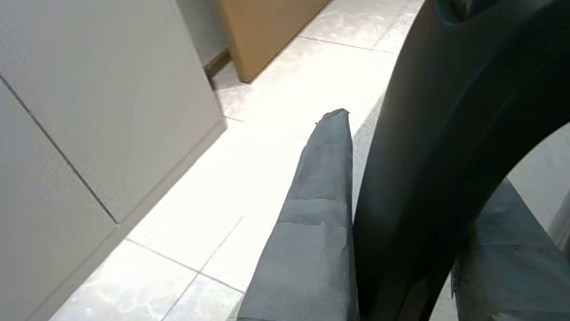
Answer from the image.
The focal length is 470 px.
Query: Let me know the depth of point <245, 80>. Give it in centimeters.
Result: approximately 204.3 cm
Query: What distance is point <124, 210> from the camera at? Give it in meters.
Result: approximately 1.543 m
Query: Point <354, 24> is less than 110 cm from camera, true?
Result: no
